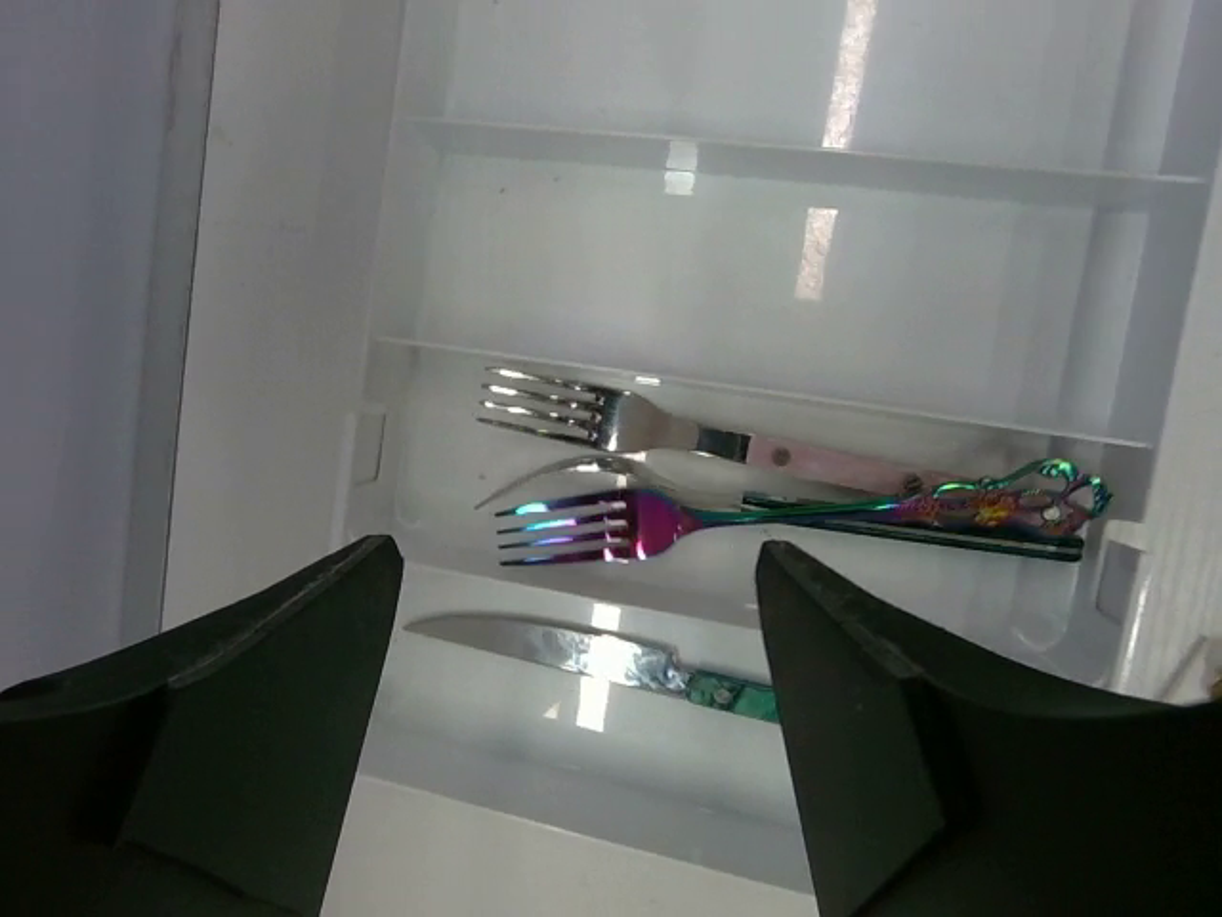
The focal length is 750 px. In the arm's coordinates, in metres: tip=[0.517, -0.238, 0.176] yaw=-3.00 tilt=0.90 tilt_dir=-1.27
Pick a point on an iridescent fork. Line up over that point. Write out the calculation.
Iridescent fork: pixel (611, 526)
Where the gripper would land: (661, 517)
Error right in the image ≈ -0.019 m
Error up in the image ≈ -0.003 m
Image right, in the arm's axes = (cos(yaw), sin(yaw)) = (cos(-3.00), sin(-3.00)) = (-0.990, -0.141)
Image up, in the arm's axes = (-sin(yaw), cos(yaw)) = (0.141, -0.990)
Move = error right × image right + error up × image up = -0.019 × (-0.990, -0.141) + (-0.003) × (0.141, -0.990) = (0.018, 0.006) m
Goal = tip + move = (0.517, -0.238) + (0.018, 0.006) = (0.535, -0.232) m
Length of the move = √(0.018² + 0.006²) = 0.019 m
Lined up before the move (within 0.02 m)? 0.019 < 0.02, so yes
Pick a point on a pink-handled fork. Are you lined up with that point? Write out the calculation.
Pink-handled fork: pixel (650, 430)
Where the gripper would land: (661, 517)
Error right in the image ≈ -0.003 m
Error up in the image ≈ 0.033 m
Image right, in the arm's axes = (cos(yaw), sin(yaw)) = (cos(-3.00), sin(-3.00)) = (-0.990, -0.141)
Image up, in the arm's axes = (-sin(yaw), cos(yaw)) = (0.141, -0.990)
Move = error right × image right + error up × image up = -0.003 × (-0.990, -0.141) + 0.033 × (0.141, -0.990) = (0.008, -0.032) m
Goal = tip + move = (0.517, -0.238) + (0.008, -0.032) = (0.525, -0.270) m
Length of the move = √(0.008² + (-0.032)²) = 0.033 m
Lined up (within 0.02 m)? 0.033 ≥ 0.02, so no
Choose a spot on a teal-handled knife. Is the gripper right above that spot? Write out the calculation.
Teal-handled knife: pixel (573, 648)
Where the gripper would land: (661, 517)
Error right in the image ≈ -0.036 m
Error up in the image ≈ -0.052 m
Image right, in the arm's axes = (cos(yaw), sin(yaw)) = (cos(-3.00), sin(-3.00)) = (-0.990, -0.141)
Image up, in the arm's axes = (-sin(yaw), cos(yaw)) = (0.141, -0.990)
Move = error right × image right + error up × image up = -0.036 × (-0.990, -0.141) + (-0.052) × (0.141, -0.990) = (0.028, 0.057) m
Goal = tip + move = (0.517, -0.238) + (0.028, 0.057) = (0.545, -0.181) m
Length of the move = √(0.028² + 0.057²) = 0.064 m
Lined up (within 0.02 m)? 0.064 ≥ 0.02, so no
